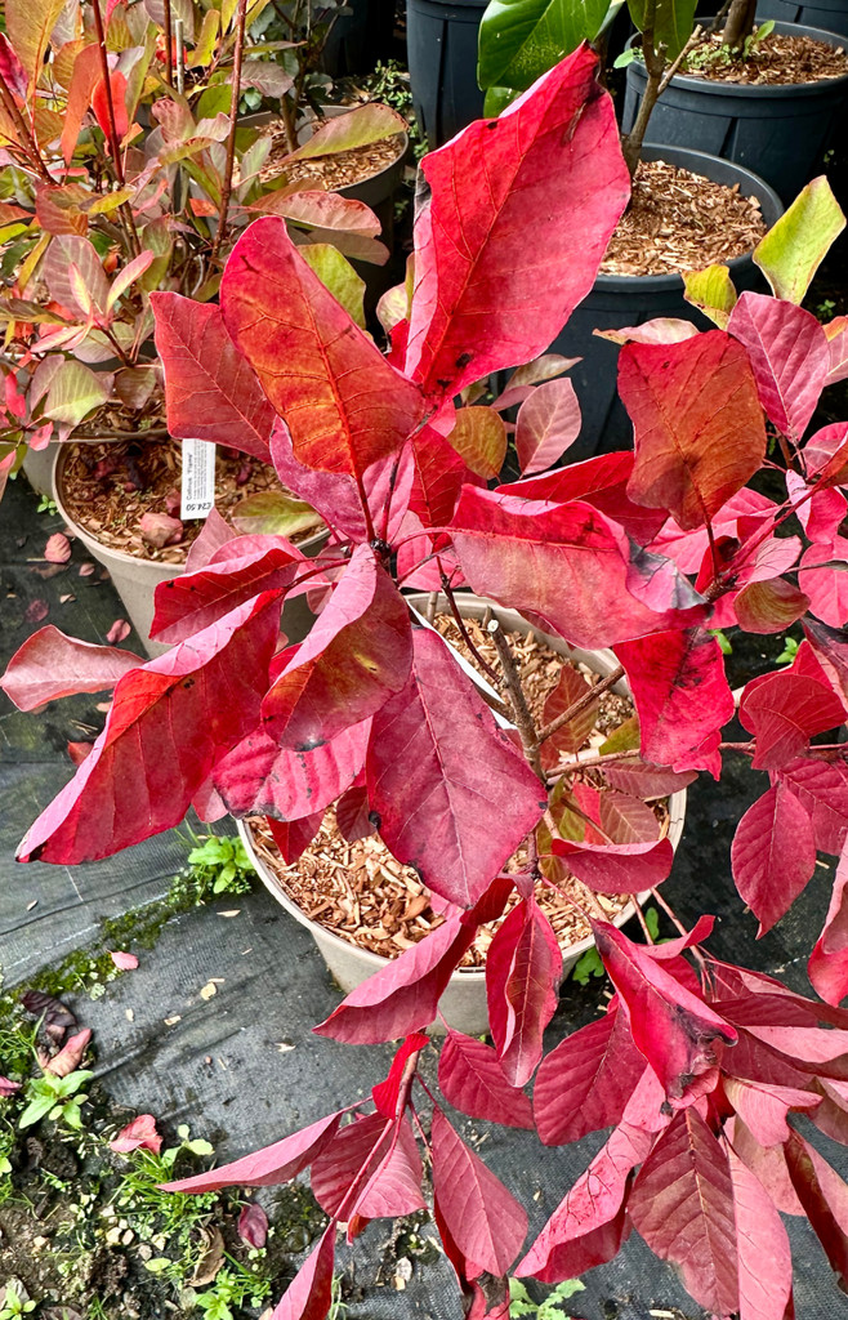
The grey plastic pot at <464, 981> is at a depth of 85 cm.
Taking depth into account, the pink-tinged leaf at <491, 239> and the black plastic nursery pot at <642, 308> are 80 cm apart.
Between the black plastic nursery pot at <642, 308> and the plant label tag at <196, 478>, the object deeper in the scene is the black plastic nursery pot.
From where the picture was taken, the pink-tinged leaf at <491, 239> is about 48 cm away.
In terms of distance to the camera, between the point at <7, 129> and the point at <269, 253> the larger belongs to the point at <7, 129>.
The range from the camera to the point at <544, 206> is 48 cm.
The point at <250, 1079> has a depth from the camera of 100 cm.
